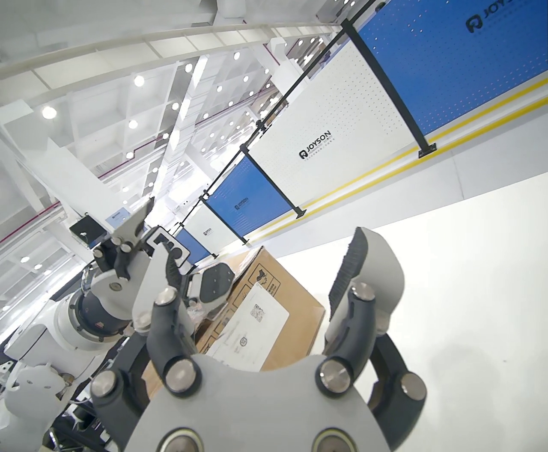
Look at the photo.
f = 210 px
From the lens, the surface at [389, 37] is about 1323 mm away.
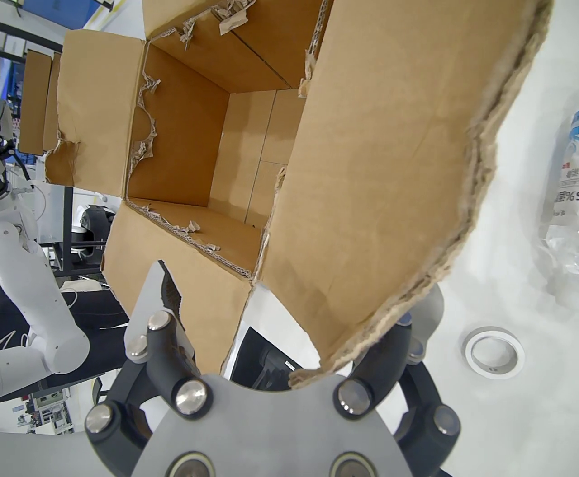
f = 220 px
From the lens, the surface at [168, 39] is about 265 mm away.
